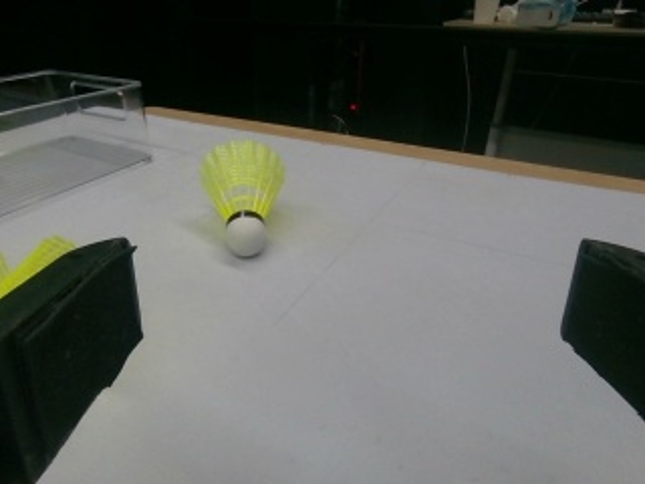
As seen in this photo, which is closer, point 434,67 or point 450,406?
point 450,406

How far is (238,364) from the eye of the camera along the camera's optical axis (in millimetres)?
210

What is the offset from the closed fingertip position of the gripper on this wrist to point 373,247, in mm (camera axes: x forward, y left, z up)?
(192, -29, 3)

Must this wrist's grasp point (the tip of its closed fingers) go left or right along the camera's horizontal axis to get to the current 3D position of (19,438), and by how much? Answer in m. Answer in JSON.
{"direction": "left", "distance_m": 0.046}

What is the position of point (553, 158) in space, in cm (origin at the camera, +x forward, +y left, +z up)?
(144.6, -75.7, 27.5)

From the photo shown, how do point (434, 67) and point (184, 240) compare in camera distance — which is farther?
point (434, 67)

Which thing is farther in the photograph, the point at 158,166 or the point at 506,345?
the point at 158,166

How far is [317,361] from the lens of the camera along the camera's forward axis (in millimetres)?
212

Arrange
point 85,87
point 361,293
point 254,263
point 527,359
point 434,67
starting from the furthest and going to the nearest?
point 434,67, point 85,87, point 254,263, point 361,293, point 527,359

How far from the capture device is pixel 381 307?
0.818ft

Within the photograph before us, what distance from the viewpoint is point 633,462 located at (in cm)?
17.1

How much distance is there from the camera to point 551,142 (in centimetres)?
143.2

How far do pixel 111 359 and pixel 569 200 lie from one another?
1.274 ft

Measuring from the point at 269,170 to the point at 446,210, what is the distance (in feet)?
0.479

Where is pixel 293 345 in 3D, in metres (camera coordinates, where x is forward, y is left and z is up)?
(0.222, 0.015, -0.053)

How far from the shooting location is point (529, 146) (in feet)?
4.819

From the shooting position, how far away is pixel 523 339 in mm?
228

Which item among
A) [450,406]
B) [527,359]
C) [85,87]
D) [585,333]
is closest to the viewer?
[585,333]

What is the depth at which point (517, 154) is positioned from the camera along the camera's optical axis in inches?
58.98

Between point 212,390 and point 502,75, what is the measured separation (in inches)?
60.17

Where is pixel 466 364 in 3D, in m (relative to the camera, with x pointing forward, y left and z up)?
(0.214, -0.070, -0.059)

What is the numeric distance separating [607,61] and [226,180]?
1.505 metres

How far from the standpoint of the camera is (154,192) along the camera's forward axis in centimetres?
37.9

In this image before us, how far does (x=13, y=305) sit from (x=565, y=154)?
1619mm

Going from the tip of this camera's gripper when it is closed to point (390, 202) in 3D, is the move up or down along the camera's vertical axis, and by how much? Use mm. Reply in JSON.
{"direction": "up", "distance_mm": 39}

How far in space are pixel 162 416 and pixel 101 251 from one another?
131mm

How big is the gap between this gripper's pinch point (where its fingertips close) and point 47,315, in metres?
0.069
